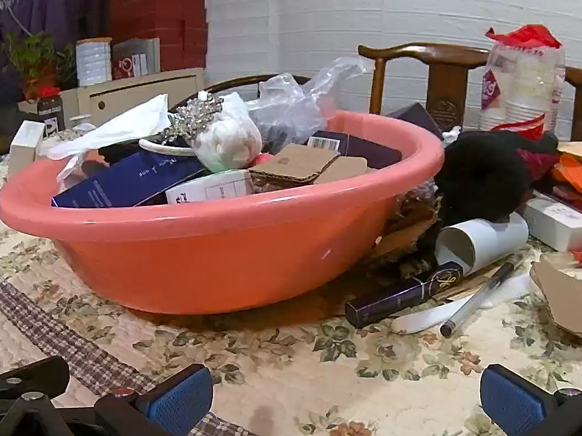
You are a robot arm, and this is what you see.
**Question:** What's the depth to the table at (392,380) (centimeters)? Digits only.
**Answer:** 22.6

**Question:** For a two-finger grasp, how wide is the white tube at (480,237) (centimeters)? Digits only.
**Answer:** 3.7

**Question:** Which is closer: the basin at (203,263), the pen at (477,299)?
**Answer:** basin

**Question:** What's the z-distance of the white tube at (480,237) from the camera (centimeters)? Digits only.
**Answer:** 30.6

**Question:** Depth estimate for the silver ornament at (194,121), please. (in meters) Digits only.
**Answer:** 0.256

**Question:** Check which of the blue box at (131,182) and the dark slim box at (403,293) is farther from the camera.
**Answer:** dark slim box

